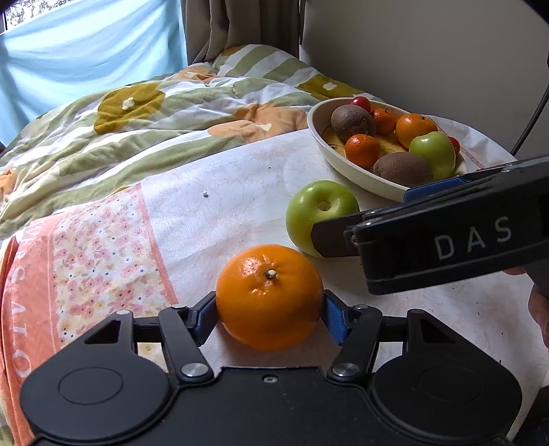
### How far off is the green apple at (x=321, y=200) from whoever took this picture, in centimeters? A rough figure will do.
16 centimeters

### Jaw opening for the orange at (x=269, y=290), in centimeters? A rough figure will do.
5 centimeters

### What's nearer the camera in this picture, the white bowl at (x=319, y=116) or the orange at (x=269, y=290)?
The orange

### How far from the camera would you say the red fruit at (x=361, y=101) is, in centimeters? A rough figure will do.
28 centimeters

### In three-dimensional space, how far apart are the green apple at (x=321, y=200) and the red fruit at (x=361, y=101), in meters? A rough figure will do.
0.21 meters

